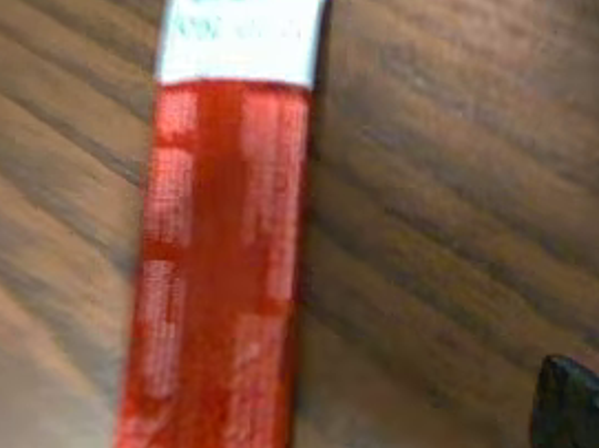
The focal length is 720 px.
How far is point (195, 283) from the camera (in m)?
0.12
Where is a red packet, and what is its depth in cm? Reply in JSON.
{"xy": [208, 382], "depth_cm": 12.0}
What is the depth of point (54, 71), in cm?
14.9
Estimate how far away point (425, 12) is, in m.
0.14
